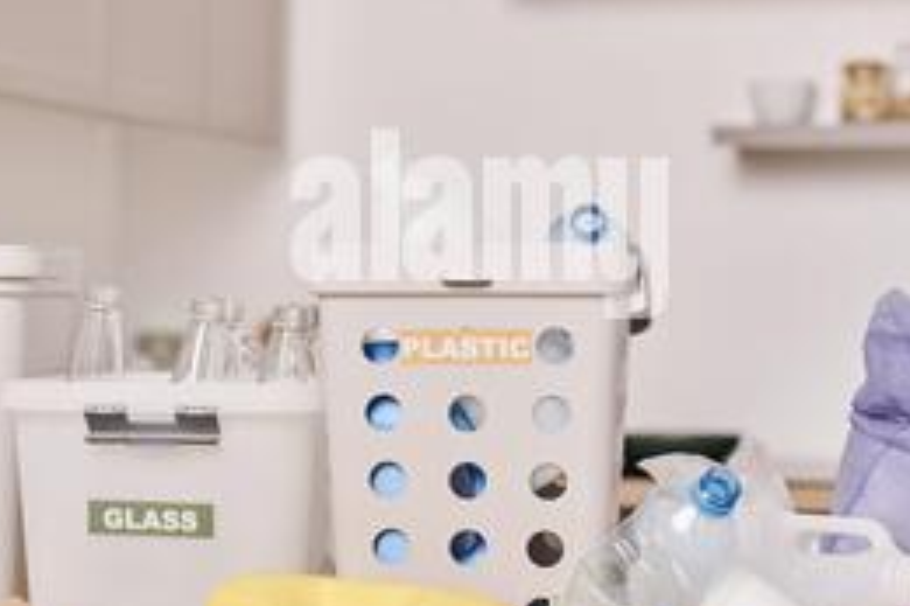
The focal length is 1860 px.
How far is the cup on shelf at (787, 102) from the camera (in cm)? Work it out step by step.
Endpoints: (749, 99), (817, 99)
True size ≈ 13.6 cm
Size in the image = 817 - 749 = 68 px
Depth = focal length * true size / size in the image = 1860 * 13.6 / 68 = 372.0 cm
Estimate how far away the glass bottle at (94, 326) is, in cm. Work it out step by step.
Endpoints: (98, 285), (97, 376)
True size ≈ 7.2 cm
Size in the image = sqrt((98 - 97)^2 + (376 - 285)^2) = 91 px
Depth = focal length * true size / size in the image = 1860 * 7.2 / 91 = 147.2 cm
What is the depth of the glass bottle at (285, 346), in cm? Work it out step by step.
Endpoints: (288, 302), (288, 380)
True size ≈ 6.2 cm
Size in the image = 380 - 302 = 78 px
Depth = focal length * true size / size in the image = 1860 * 6.2 / 78 = 147.8 cm
